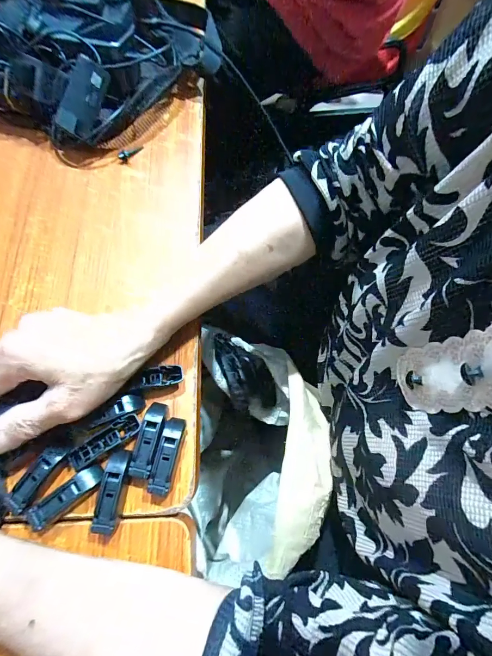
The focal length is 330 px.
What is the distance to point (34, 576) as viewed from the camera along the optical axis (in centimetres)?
19.9

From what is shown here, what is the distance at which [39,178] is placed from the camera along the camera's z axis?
1.173 feet

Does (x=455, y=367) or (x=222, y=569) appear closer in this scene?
(x=455, y=367)

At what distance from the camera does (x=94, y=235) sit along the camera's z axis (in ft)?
1.094

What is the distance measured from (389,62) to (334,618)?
1.085 meters

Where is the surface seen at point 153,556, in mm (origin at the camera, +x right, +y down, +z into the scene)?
(-69, 169, 242)

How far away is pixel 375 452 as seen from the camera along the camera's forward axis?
0.222 metres

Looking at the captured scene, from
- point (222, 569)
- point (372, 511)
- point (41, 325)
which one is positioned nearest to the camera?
point (372, 511)

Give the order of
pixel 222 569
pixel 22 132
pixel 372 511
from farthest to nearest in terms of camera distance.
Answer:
1. pixel 22 132
2. pixel 222 569
3. pixel 372 511

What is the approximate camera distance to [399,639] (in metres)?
0.147

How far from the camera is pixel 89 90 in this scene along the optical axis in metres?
0.337

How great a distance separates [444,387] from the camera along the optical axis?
7.25 inches

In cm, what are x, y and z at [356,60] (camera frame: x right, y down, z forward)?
(26.6, -64.2, 78.6)

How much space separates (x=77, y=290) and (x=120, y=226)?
0.079 m

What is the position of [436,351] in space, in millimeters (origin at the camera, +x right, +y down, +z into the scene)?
(110, 14, 189)

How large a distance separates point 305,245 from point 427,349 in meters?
0.136

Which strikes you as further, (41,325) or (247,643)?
(41,325)

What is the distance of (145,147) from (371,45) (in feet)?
2.284

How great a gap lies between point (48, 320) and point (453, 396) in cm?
28.8

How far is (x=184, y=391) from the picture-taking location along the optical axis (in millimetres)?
283

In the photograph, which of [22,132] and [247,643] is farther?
[22,132]

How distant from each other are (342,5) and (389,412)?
0.783 meters

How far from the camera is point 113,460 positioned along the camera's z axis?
249 mm
